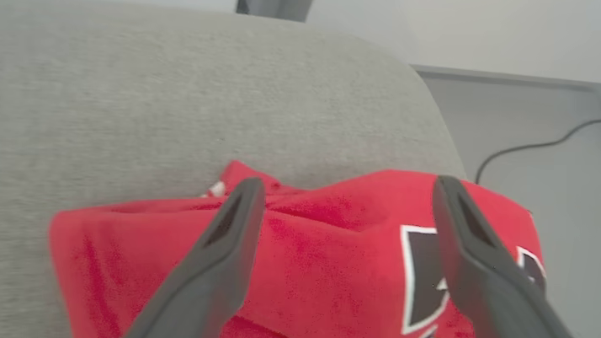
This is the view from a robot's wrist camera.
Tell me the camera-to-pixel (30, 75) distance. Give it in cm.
27.1
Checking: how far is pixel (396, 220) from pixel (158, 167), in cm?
15.0
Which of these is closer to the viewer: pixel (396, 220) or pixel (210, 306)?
pixel (210, 306)
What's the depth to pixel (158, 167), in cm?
26.5
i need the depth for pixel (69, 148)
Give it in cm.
25.4
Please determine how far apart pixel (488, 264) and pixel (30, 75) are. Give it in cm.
29.4
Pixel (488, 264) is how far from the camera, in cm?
7.8
